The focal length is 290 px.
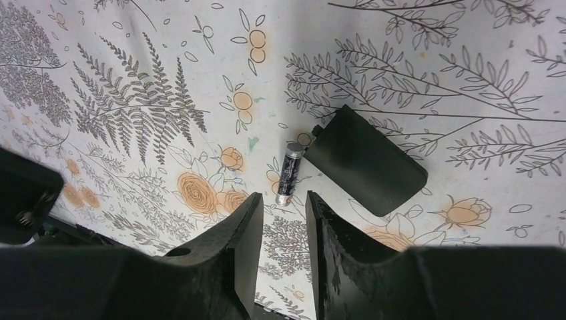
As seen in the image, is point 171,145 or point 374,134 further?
point 171,145

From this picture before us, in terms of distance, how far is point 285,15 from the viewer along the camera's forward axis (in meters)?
0.137

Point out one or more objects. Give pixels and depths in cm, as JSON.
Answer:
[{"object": "small black cover", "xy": [368, 161], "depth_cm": 14.7}]

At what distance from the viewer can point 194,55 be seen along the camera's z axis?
170 millimetres

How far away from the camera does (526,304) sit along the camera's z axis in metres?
0.030

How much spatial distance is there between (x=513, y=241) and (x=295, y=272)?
5.60 inches

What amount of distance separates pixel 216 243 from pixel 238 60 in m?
0.111

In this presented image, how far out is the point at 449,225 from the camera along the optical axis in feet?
0.494

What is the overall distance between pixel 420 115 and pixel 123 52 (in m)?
0.192

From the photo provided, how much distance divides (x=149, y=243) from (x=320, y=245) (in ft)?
0.903

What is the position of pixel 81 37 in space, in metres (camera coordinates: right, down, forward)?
(-0.148, -0.091, 0.207)

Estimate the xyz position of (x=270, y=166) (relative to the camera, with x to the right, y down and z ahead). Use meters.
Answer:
(-0.010, 0.002, 0.185)

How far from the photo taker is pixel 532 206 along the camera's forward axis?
0.129m

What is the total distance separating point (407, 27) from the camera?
0.118 meters

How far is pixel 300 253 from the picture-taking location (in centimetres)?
21.2

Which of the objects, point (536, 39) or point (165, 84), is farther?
point (165, 84)

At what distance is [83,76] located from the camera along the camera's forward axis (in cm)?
22.6

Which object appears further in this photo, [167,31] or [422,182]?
[167,31]
